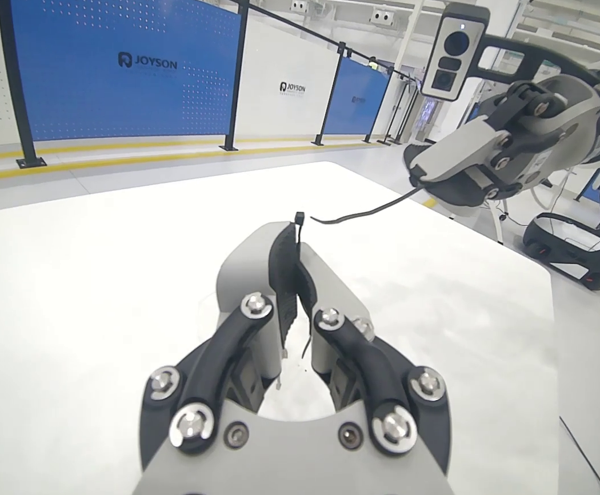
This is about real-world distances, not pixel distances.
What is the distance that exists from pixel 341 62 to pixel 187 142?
214.4cm

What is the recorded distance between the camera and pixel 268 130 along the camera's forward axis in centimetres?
294.6

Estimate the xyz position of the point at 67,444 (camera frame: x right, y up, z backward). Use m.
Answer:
(-0.141, -0.120, -0.152)

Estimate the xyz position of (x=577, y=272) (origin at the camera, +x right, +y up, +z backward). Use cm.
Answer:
(209.5, -19.1, -197.5)

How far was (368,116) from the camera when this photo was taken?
4.128 m

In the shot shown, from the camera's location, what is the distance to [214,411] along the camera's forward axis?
6.3cm

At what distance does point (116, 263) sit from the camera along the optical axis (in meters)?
0.279

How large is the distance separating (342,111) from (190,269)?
12.871ft

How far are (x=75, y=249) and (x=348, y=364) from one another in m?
0.326

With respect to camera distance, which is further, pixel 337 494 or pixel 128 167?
pixel 128 167

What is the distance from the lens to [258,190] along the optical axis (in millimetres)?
512

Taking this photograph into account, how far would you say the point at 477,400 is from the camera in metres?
0.257

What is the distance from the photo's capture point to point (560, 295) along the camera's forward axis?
1.831 metres

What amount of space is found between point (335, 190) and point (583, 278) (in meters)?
2.477

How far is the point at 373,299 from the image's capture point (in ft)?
1.129

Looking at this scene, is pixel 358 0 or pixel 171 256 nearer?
pixel 171 256

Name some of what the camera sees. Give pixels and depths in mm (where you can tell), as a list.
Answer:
- thin black tail strap [362, 215]
- zip tie [300, 218]
- white table [65, 285]: 240 mm

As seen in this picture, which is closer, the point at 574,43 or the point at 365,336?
the point at 365,336
